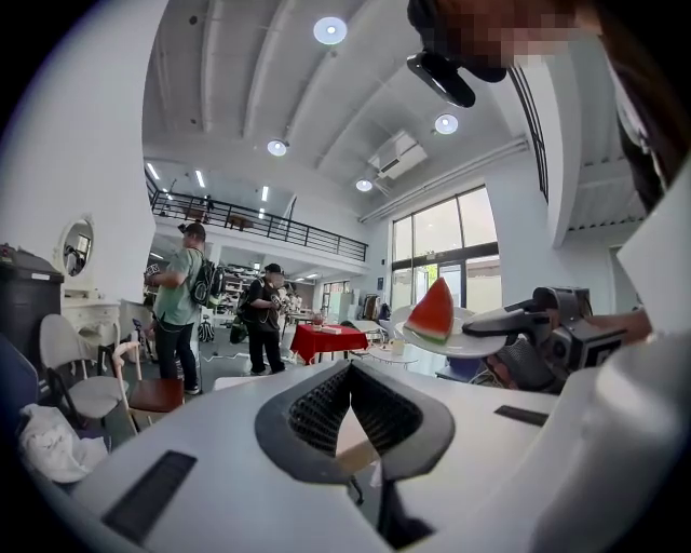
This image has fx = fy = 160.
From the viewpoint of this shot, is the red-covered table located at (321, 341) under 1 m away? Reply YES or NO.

NO

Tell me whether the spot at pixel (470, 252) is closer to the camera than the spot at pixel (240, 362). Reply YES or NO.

NO

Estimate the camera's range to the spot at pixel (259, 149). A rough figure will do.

roughly 4.6 m

